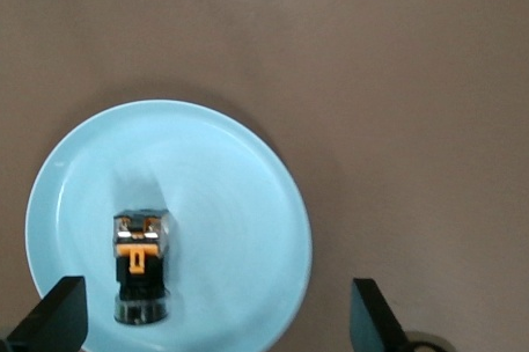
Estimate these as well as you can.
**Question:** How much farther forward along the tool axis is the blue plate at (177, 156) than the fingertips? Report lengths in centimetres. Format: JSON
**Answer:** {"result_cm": 13.3}

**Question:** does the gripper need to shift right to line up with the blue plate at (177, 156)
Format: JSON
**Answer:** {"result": false}

